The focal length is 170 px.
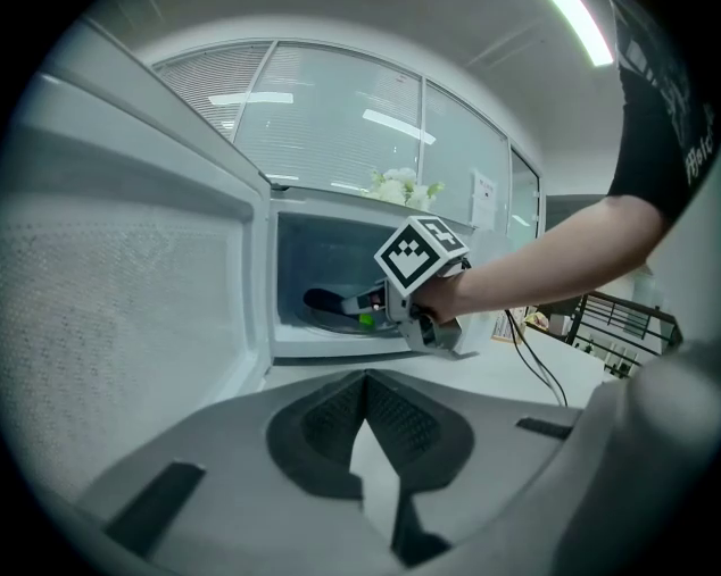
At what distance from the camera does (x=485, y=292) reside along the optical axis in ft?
0.522

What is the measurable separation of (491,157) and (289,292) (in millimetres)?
1903

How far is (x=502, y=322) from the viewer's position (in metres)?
0.397

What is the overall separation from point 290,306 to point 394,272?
0.840ft

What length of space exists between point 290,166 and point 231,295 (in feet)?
2.879

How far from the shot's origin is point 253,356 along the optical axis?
169 millimetres

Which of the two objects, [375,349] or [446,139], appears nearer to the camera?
[375,349]

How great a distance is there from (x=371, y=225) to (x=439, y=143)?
125.3cm

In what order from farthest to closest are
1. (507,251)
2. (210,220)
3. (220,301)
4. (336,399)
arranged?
(507,251), (220,301), (210,220), (336,399)

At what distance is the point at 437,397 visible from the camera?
0.224 ft

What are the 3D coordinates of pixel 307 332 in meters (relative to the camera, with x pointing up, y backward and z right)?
(-0.072, -0.266, -0.085)

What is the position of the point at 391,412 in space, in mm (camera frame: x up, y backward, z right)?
(-66, -78, 16)

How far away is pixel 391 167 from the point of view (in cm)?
86.7

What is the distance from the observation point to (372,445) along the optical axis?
0.136 m

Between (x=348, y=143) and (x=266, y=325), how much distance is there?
39.52 inches

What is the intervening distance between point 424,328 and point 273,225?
0.228m

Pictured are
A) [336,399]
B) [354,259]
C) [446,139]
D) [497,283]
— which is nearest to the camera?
[336,399]

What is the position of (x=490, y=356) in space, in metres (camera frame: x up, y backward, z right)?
(-0.154, -0.315, 0.292)

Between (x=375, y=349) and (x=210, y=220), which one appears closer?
(x=210, y=220)

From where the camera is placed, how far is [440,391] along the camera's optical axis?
7.3cm

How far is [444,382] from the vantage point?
23.7cm

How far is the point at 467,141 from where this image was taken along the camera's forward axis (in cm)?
97.0

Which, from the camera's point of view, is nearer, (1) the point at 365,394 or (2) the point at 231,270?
(1) the point at 365,394
